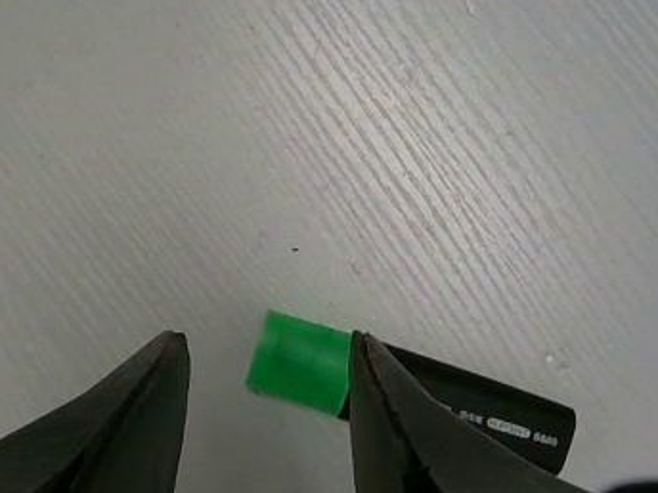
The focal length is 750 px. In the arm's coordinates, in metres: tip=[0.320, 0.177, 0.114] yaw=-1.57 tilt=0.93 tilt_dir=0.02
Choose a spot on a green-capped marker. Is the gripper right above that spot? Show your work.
Green-capped marker: at (301, 362)
Going straight down, the gripper lands at: (288, 331)
Offset right in the picture ~ 0.005 m
Offset up in the picture ~ -0.010 m
Picture right, in the arm's axes = (cos(yaw), sin(yaw)) = (cos(-1.57), sin(-1.57)) = (0.001, -1.000)
Picture up, in the arm's axes = (-sin(yaw), cos(yaw)) = (1.000, 0.001)
Move = offset right * picture right + offset up * picture up = 0.005 * (0.001, -1.000) + (-0.010) * (1.000, 0.001) = (-0.010, -0.005) m
New position = tip + move = (0.320, 0.177) + (-0.010, -0.005) = (0.310, 0.172) m
Length of the move = sqrt((-0.010)**2 + (-0.005)**2) = 0.011 m
Lined up (within 0.02 m)? 0.011 < 0.02, so yes
